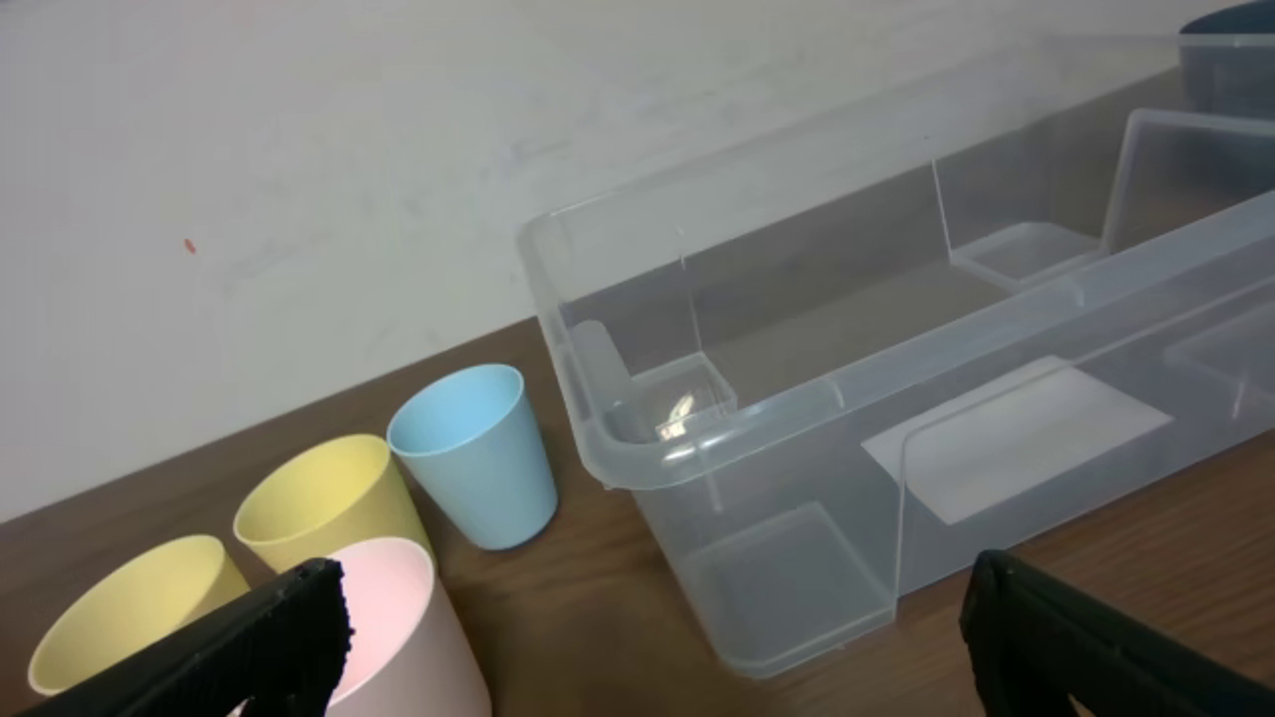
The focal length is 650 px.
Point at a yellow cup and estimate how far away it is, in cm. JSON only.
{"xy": [339, 471], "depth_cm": 34.7}
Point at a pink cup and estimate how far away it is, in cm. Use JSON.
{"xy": [413, 676], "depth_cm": 21.9}
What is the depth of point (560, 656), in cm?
29.6
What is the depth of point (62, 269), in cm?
50.7
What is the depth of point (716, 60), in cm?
56.4
